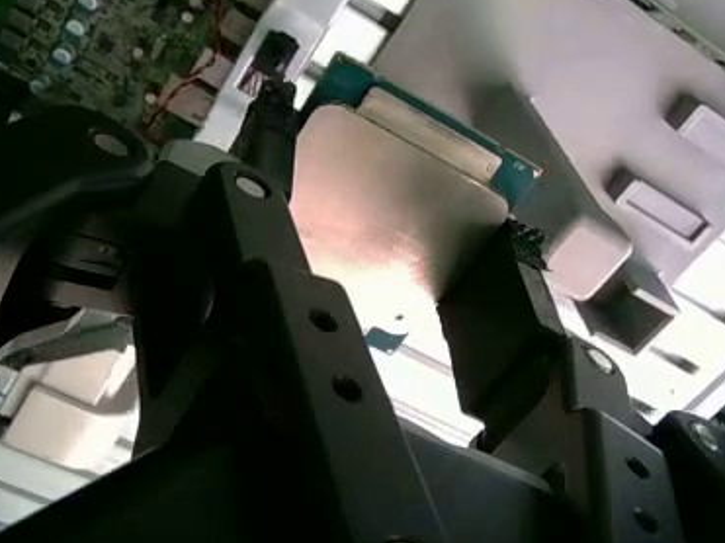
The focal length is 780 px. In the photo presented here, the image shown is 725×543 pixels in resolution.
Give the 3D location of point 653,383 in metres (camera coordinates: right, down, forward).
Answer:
(0.185, 0.071, 0.505)

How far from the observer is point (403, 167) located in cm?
13.9

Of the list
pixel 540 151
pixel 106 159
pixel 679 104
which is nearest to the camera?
pixel 106 159

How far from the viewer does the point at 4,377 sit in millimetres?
260

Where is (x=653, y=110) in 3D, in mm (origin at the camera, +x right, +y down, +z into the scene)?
(147, -82, 396)

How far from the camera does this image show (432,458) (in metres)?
0.085

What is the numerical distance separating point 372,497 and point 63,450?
0.237 m

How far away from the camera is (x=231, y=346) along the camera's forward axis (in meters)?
0.087

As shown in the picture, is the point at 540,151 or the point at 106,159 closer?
the point at 106,159

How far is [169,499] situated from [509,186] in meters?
0.094

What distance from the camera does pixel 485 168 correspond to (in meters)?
0.142

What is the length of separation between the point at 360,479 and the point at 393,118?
0.080m

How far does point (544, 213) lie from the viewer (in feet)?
0.943

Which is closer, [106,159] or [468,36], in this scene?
[106,159]

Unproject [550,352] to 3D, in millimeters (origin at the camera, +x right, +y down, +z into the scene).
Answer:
(30, 13, 124)

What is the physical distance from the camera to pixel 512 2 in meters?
0.363

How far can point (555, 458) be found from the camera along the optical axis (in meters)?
0.100

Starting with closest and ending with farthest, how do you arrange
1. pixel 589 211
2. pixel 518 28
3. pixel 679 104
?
pixel 589 211
pixel 518 28
pixel 679 104

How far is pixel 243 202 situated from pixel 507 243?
0.060 meters

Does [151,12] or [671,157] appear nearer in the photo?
[151,12]

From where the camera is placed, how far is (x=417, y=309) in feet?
0.517

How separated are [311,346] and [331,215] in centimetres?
6.5
